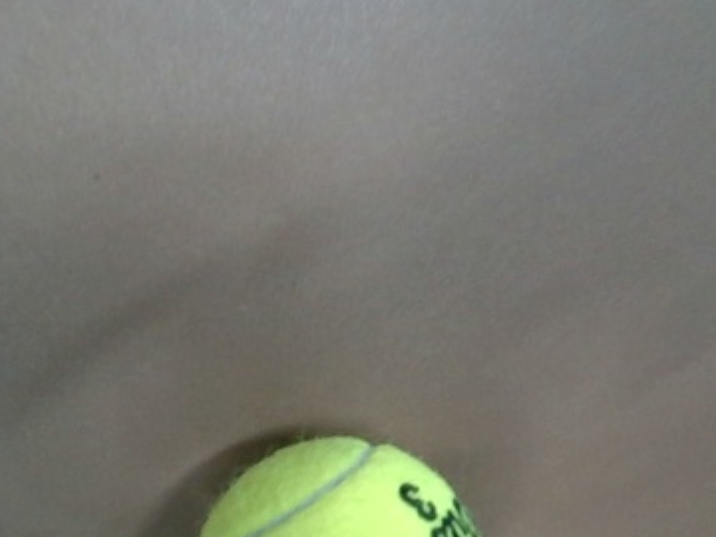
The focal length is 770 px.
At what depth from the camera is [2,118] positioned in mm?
166

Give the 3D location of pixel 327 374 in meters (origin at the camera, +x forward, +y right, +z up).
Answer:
(0.196, -0.008, -0.027)

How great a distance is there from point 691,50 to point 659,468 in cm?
12.2

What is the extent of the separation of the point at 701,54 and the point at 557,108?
4.3 centimetres

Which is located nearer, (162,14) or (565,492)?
(162,14)

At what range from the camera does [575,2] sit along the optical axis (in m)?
0.190

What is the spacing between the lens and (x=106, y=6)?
0.166 meters

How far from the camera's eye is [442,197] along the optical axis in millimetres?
193

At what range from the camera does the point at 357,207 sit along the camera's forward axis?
189mm

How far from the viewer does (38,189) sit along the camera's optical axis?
0.560 ft

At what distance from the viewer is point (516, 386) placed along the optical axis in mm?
210

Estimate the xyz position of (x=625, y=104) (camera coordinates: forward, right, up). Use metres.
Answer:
(0.200, 0.070, 0.043)

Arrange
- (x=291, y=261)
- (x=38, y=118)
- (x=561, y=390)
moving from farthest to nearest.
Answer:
(x=561, y=390), (x=291, y=261), (x=38, y=118)

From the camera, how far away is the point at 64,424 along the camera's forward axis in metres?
0.183

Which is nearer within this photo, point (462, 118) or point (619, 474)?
point (462, 118)

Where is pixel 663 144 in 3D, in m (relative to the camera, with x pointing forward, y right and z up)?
(0.205, 0.082, 0.033)

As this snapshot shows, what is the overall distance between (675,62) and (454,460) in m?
0.121

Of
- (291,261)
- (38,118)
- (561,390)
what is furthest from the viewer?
(561,390)

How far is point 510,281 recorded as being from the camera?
0.203 metres

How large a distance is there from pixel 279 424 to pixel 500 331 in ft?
0.208

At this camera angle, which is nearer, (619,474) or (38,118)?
(38,118)

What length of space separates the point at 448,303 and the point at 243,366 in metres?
0.055

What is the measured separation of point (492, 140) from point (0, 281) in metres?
0.119
